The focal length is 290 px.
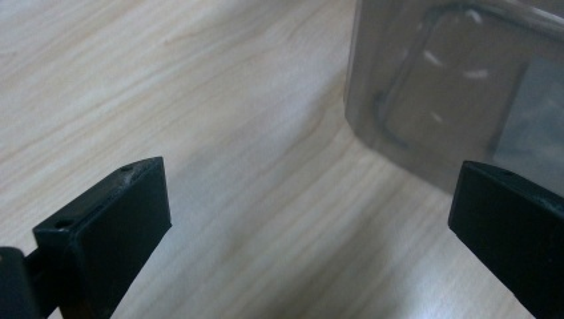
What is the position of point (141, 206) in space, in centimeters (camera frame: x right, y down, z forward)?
(-3.7, 1.2, 7.6)

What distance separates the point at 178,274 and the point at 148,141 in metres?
0.07

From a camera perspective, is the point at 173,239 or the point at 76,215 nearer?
the point at 76,215

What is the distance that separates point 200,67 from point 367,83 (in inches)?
3.62

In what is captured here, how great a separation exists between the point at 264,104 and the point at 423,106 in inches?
3.11

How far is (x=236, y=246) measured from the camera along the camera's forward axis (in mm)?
125

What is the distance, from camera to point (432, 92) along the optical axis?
0.471 feet

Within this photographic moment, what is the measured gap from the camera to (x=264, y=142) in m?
0.14

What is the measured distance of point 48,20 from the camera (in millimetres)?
177

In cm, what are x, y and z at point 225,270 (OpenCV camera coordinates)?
(-2.4, 4.7, 12.2)

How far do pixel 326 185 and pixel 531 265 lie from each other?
7.9 cm

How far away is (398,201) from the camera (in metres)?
0.13

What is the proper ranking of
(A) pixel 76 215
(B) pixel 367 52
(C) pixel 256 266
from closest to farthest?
(A) pixel 76 215 → (C) pixel 256 266 → (B) pixel 367 52

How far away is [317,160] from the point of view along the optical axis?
138mm

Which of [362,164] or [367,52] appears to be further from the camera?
[367,52]

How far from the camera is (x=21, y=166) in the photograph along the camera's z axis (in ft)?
0.47

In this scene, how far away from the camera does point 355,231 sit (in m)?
0.13

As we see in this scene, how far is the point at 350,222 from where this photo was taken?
127 millimetres

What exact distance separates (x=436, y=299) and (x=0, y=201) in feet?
0.66

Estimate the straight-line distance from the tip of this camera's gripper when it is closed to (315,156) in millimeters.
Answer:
28

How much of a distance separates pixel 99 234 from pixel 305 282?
8.3cm

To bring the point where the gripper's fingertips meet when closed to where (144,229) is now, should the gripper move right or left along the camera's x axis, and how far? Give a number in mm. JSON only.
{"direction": "left", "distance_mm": 46}

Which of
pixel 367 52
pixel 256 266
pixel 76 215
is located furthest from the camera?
pixel 367 52

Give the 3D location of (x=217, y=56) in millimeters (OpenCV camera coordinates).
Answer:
(-36, -58, 163)

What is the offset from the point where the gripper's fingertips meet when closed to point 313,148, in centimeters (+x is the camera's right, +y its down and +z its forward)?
(0.6, -1.3, 2.7)

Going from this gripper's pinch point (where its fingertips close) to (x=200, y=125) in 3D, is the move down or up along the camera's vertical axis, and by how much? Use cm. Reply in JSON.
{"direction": "up", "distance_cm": 2.5}
